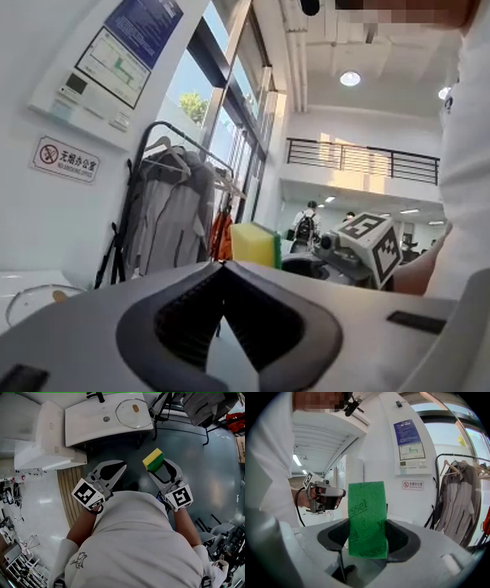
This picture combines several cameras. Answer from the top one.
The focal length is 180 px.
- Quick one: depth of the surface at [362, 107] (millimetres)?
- 4753 millimetres
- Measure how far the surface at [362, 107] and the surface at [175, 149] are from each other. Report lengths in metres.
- 6.017 metres
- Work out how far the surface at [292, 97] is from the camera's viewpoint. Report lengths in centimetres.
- 523.8 centimetres
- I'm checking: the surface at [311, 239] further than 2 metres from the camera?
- Yes
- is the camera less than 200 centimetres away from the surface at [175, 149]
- Yes
